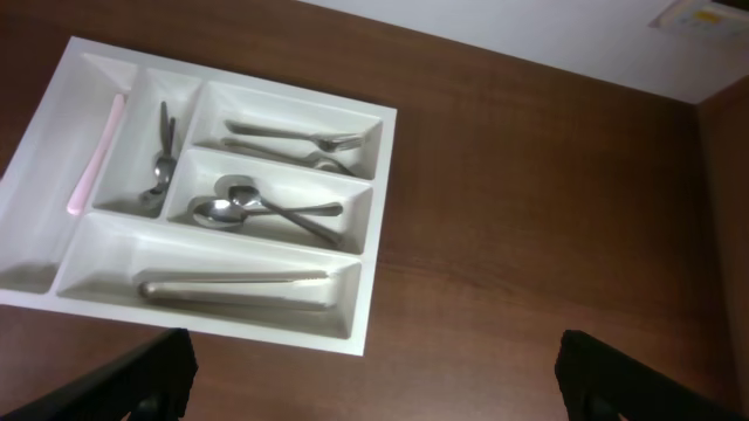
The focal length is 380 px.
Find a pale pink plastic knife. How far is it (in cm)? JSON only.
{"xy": [76, 202], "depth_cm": 47.4}
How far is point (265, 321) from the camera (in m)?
0.459
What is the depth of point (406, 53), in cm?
65.1
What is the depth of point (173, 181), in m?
0.466
